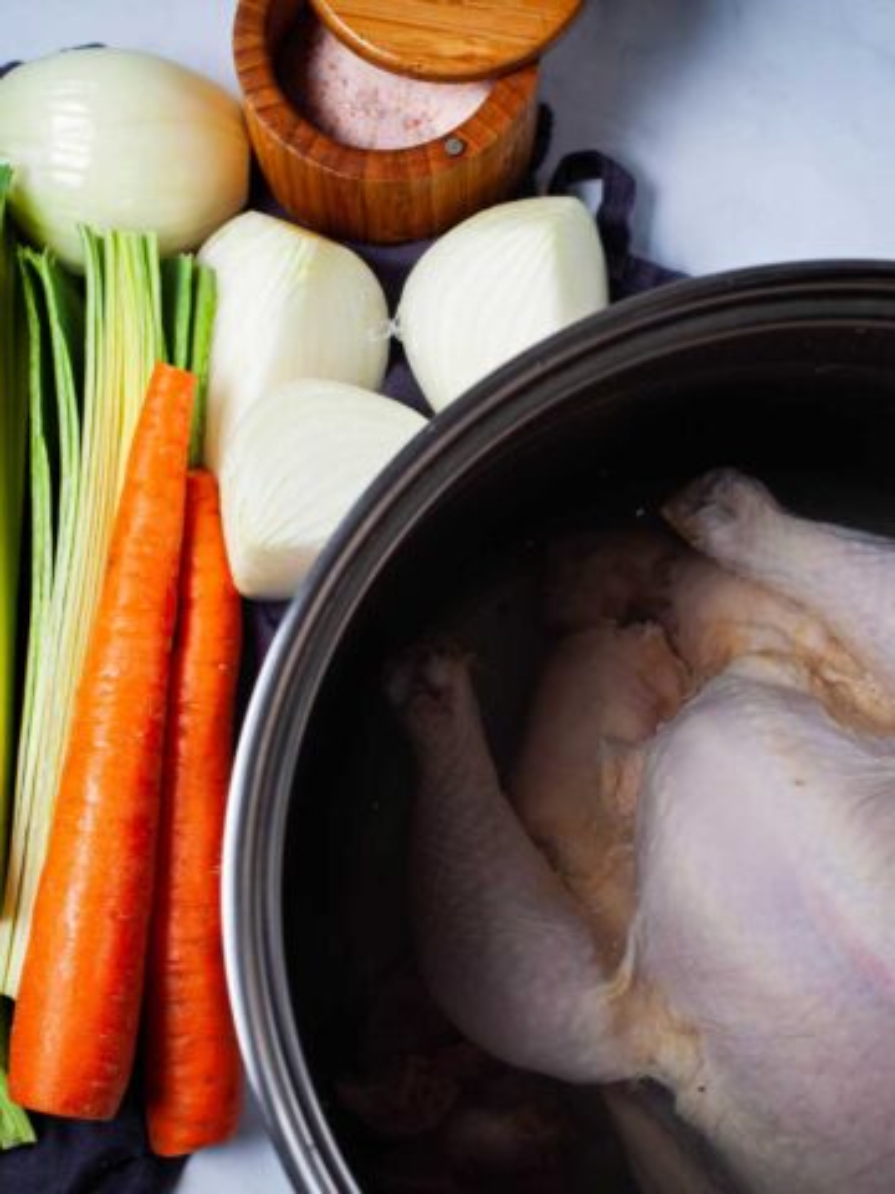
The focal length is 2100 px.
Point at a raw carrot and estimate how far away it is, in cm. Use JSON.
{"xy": [195, 854], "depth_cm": 62.5}
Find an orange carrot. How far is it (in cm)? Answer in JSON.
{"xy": [108, 799], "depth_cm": 60.3}
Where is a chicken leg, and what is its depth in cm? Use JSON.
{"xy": [498, 899], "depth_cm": 58.0}
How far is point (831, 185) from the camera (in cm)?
69.3
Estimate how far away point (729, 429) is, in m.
0.624
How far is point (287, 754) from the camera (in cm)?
51.6
